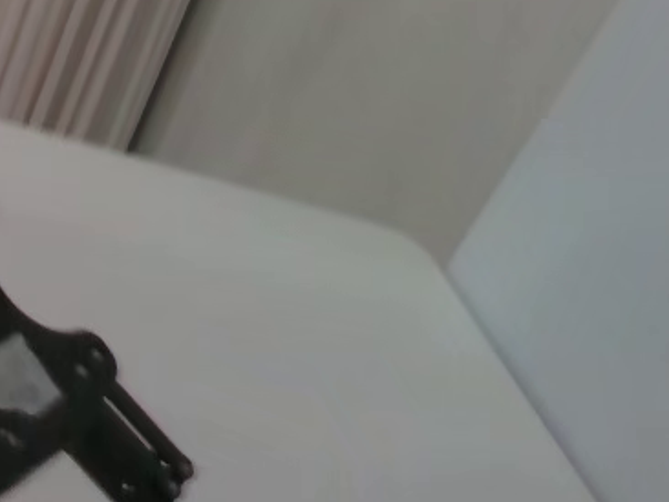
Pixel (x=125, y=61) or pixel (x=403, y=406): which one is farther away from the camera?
pixel (x=125, y=61)

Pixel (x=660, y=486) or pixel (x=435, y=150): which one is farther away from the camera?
pixel (x=435, y=150)

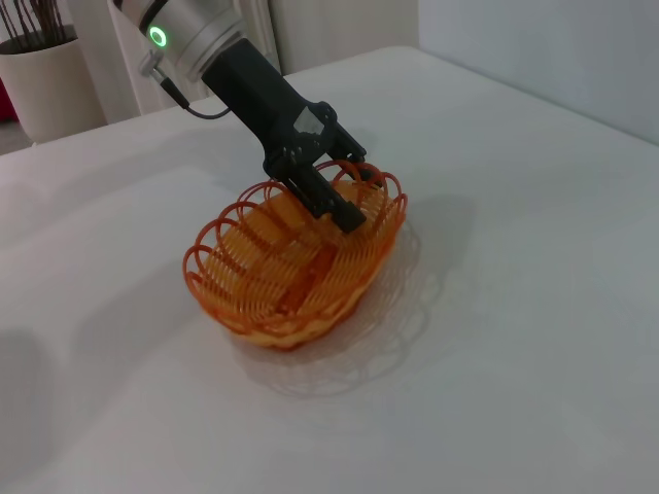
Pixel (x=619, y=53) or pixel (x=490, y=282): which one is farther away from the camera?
pixel (x=619, y=53)

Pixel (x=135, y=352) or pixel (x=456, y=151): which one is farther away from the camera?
pixel (x=456, y=151)

